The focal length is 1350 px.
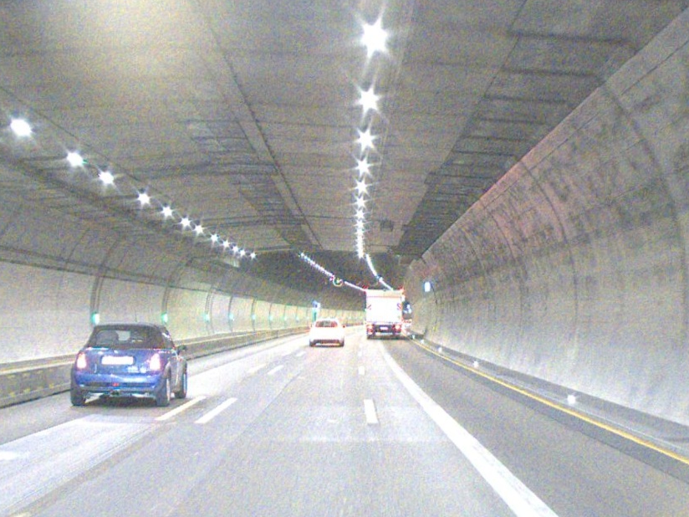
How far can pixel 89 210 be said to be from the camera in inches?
1769

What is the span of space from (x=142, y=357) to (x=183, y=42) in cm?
534

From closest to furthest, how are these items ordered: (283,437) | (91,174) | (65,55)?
1. (283,437)
2. (65,55)
3. (91,174)

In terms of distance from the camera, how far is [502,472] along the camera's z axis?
13.5 metres

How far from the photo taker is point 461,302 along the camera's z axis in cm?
6379

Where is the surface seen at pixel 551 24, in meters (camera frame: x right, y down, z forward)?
(2.62, -2.83, 17.11)

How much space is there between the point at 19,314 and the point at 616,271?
24564mm

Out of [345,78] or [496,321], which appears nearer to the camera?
[345,78]

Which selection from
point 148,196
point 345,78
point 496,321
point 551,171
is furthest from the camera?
point 496,321

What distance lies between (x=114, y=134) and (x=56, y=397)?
6035 millimetres

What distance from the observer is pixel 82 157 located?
101 ft

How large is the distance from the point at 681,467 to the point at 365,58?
28.4ft

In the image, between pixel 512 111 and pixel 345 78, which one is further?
pixel 512 111

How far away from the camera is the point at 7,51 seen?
20113 millimetres

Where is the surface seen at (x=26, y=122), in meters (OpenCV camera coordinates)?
(-5.88, -2.39, 25.50)

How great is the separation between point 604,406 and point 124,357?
26.5ft

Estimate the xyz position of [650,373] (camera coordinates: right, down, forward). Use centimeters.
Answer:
(503, 179, 2185)

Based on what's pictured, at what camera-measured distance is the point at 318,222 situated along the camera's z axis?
186 ft

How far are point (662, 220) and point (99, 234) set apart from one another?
3422 cm

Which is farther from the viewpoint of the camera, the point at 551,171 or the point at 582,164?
the point at 551,171

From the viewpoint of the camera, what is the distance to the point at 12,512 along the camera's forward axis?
10.6 meters

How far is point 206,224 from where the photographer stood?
55228 mm

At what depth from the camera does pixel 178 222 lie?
174ft
